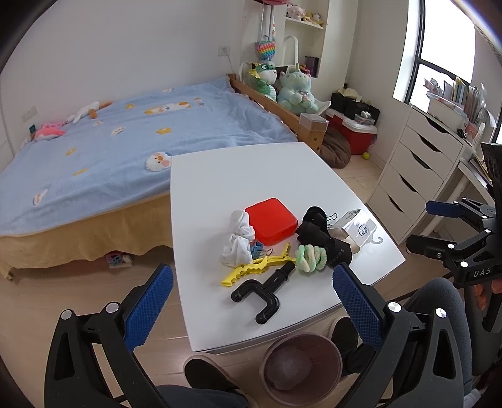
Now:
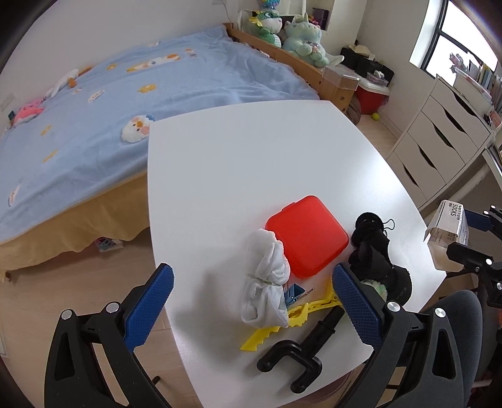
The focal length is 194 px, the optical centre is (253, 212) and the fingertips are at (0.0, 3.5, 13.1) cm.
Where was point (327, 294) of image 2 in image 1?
[281, 253]
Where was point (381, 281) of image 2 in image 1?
[323, 246]
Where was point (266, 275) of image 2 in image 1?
[237, 228]
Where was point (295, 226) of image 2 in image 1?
[260, 213]
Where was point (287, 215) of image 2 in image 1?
[255, 208]
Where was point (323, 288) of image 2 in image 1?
[280, 250]
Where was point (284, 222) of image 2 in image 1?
[253, 211]
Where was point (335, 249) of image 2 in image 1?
[287, 226]
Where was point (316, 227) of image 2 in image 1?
[274, 214]
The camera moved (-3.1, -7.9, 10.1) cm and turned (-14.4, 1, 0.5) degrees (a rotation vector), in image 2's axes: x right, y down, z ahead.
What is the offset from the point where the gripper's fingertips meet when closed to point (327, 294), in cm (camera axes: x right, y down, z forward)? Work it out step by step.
Same point in image 1: (281, 253)
Lens distortion: too large to triangulate
Depth ≈ 14.9 cm
Right of the camera ≈ 6.4 cm
Down from the camera ≈ 7.1 cm
Offset = (right, down, depth) - fingertips = (6.4, 7.1, 14.9) - (0.0, 3.5, 13.1) = (6.4, 3.6, 1.8) cm
Would the fingertips close on that exact spot? no
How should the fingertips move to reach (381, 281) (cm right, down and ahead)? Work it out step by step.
Same point in image 1: (323, 246)
Lens distortion: too large to triangulate
Depth ≈ 14.0 cm
Right of the camera ≈ 11.7 cm
Down from the camera ≈ 6.2 cm
Offset = (right, down, depth) - fingertips = (11.7, 6.2, 14.0) - (0.0, 3.5, 13.1) = (11.7, 2.7, 0.9) cm
Would the fingertips close on that exact spot? no
